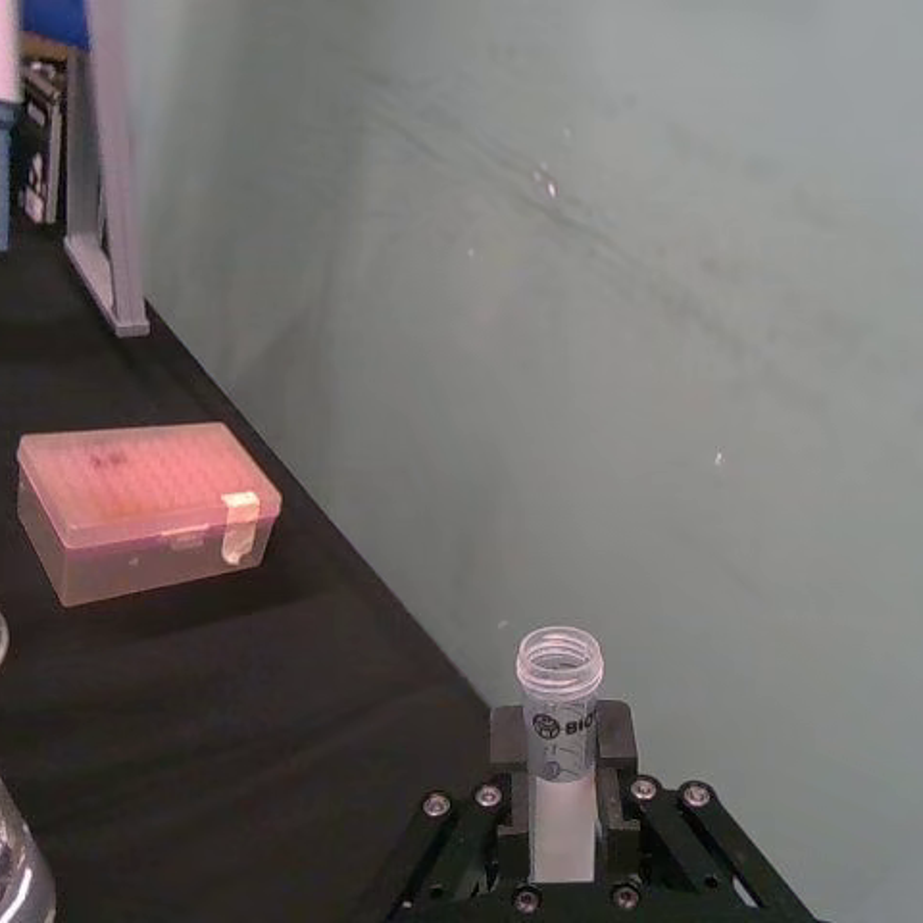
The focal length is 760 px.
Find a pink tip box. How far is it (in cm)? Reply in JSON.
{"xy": [129, 510], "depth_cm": 38.8}
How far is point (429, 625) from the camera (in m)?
1.024
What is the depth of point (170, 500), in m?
0.404
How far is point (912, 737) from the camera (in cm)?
62.3
